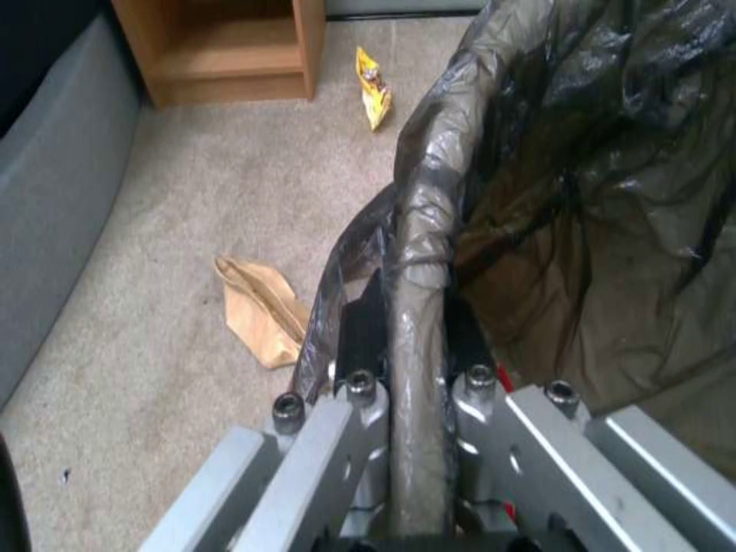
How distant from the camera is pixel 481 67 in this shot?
137 mm

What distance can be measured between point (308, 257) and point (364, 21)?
0.663 metres

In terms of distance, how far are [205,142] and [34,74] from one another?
0.299 meters

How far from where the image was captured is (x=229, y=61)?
89.3 cm

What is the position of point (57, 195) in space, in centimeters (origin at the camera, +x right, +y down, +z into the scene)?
(-54.1, -10.8, 64.3)

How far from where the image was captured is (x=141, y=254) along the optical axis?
717 millimetres

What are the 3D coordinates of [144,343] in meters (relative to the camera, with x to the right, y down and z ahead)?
(-0.370, 0.082, 0.615)

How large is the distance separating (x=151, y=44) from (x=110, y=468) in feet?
2.435

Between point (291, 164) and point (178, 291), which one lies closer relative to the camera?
point (178, 291)

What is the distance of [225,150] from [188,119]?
14.8 centimetres

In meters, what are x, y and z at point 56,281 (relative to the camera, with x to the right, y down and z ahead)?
(-0.543, 0.005, 0.644)

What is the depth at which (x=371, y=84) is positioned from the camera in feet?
2.804

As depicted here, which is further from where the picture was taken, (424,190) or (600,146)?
(600,146)

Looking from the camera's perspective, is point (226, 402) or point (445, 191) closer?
point (445, 191)

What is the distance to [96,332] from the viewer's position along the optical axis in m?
0.630

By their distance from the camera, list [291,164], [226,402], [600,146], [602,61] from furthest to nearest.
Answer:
[291,164], [226,402], [600,146], [602,61]

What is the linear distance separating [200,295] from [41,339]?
25.5 cm

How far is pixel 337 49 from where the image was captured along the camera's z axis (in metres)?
1.002

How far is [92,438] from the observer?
52.8 cm

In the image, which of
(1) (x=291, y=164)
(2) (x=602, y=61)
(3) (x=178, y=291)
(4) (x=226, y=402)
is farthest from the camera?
(1) (x=291, y=164)

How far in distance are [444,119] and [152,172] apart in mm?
867

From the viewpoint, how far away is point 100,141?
74.6cm

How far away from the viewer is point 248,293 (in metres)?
0.609
